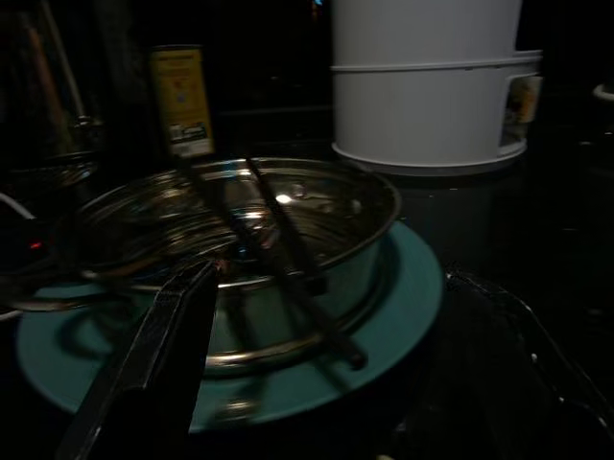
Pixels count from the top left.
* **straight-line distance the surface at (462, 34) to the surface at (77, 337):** 41 cm
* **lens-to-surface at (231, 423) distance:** 13 cm
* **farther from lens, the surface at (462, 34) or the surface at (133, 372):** The surface at (462, 34)
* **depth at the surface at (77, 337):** 17 cm
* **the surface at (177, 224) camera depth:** 24 cm
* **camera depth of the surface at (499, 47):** 39 cm
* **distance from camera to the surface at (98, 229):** 20 cm
